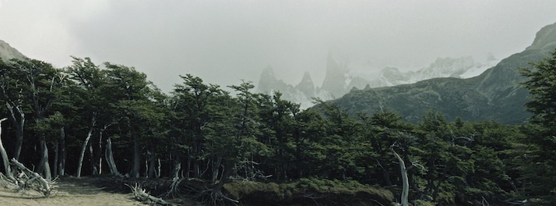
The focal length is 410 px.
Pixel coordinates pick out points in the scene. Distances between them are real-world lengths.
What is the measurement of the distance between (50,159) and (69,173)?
336cm

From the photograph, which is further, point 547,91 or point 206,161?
point 206,161

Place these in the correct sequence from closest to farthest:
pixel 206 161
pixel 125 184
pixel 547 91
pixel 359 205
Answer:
pixel 547 91
pixel 125 184
pixel 359 205
pixel 206 161

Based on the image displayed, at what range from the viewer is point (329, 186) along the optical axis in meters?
36.1

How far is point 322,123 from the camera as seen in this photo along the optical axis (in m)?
42.2

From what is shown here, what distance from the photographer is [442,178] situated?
41972 millimetres

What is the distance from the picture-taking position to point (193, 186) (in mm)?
32319

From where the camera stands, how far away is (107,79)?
37.4m

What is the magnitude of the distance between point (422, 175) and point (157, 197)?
2609cm

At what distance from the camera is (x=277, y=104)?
132 feet

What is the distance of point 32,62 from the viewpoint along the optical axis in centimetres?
3461

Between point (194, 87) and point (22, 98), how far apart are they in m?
15.2

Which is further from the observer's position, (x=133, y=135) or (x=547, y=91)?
(x=133, y=135)

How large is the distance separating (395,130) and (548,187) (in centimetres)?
2634

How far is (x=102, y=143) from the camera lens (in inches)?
1935

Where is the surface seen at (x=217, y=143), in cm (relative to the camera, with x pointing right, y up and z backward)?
(-470, -307, -3112)

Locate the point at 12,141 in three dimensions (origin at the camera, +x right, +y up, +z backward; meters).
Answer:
(-29.35, -4.25, -43.38)

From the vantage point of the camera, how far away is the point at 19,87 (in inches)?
1336

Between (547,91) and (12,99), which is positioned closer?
(547,91)

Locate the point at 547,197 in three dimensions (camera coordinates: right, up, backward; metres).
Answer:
(8.52, -3.02, -13.76)

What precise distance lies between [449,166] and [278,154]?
1667 centimetres

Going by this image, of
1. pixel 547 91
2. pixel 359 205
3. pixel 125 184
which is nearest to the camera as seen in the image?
pixel 547 91

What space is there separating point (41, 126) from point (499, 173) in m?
48.3
